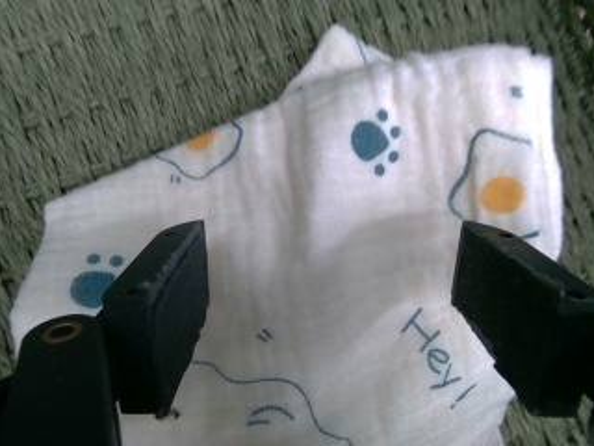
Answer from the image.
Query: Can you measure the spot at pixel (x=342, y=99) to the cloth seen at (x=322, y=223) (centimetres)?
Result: 3.5 cm
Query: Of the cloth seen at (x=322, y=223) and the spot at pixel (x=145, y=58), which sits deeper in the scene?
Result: The spot at pixel (x=145, y=58)
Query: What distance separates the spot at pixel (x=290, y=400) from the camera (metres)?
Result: 0.120 m
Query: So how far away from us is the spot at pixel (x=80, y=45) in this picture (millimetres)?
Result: 142 mm
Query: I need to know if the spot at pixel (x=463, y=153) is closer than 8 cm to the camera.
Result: No
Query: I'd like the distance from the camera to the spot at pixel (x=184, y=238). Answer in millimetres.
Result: 89 mm
